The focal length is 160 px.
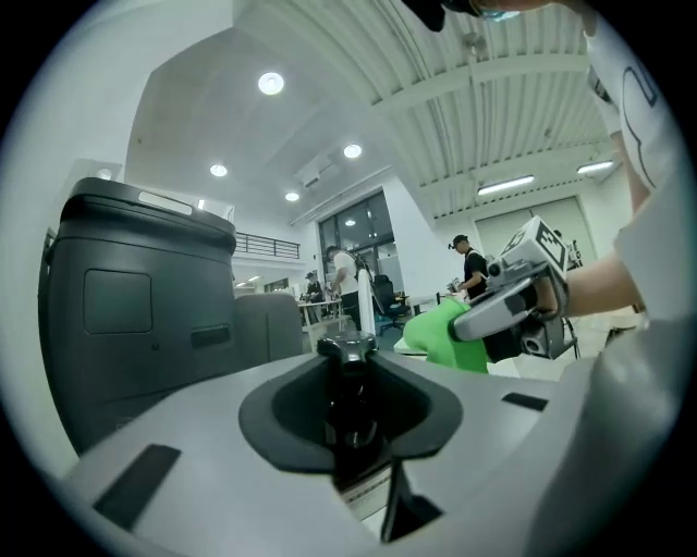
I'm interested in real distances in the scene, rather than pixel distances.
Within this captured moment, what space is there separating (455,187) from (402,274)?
2.552 meters

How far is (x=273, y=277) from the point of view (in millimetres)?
6039

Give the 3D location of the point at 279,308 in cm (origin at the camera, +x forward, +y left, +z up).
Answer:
(71.1, 30.4, -16.2)

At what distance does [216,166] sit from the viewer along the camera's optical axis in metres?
3.171

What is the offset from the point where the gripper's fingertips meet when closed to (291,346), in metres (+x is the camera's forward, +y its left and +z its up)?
(0.641, 0.278, -0.311)

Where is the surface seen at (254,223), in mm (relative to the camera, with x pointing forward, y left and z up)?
(5130, 3168, 1724)

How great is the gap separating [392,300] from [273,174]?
188.28 inches

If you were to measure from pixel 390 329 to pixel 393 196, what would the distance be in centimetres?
368.7

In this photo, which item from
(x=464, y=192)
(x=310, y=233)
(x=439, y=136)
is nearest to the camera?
(x=439, y=136)

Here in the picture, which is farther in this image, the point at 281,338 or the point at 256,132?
the point at 256,132

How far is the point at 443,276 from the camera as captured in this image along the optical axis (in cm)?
383.2

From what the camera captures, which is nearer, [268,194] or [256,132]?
[256,132]

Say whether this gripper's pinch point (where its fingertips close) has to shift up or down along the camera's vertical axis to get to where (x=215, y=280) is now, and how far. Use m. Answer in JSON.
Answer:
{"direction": "up", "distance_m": 0.034}

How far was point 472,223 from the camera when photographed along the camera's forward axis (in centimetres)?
343.5

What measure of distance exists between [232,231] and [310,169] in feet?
16.199

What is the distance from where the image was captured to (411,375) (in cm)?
6.7

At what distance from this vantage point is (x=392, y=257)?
191.53 inches

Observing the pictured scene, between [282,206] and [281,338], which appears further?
[282,206]

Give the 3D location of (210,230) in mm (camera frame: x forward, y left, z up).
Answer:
(347, 349, 112)

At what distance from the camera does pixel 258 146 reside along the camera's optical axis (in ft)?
10.470

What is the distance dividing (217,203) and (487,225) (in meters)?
7.793

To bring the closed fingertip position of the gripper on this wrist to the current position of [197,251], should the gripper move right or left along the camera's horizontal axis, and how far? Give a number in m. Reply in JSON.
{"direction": "left", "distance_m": 0.393}

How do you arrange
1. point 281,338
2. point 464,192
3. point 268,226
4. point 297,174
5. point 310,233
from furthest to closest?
point 310,233 > point 268,226 > point 297,174 > point 464,192 > point 281,338

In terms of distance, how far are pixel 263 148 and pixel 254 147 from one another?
0.733 feet

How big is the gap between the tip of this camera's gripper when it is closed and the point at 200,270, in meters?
0.451

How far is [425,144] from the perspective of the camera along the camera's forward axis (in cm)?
160.4

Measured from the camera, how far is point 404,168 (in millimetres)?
1776
